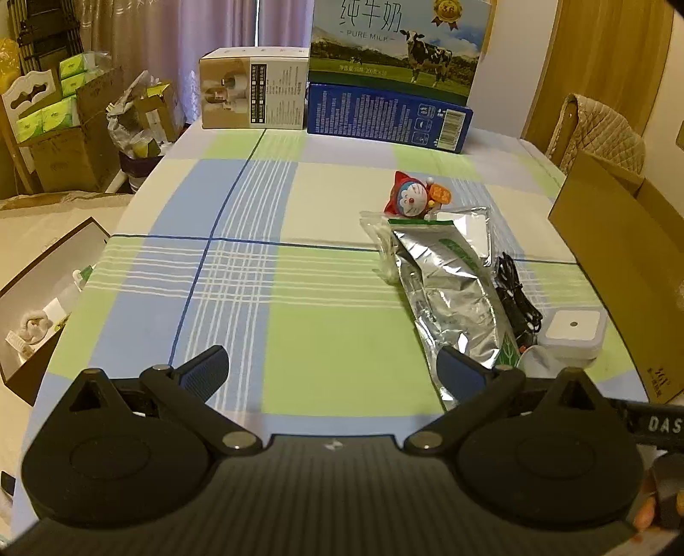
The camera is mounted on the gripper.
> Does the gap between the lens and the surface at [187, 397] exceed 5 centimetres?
Yes
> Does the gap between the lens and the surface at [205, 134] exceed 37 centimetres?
Yes
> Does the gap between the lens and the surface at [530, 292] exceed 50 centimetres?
No
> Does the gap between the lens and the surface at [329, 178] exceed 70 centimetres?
No
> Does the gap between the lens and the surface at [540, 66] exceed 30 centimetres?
Yes
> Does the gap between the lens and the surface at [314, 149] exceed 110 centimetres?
No
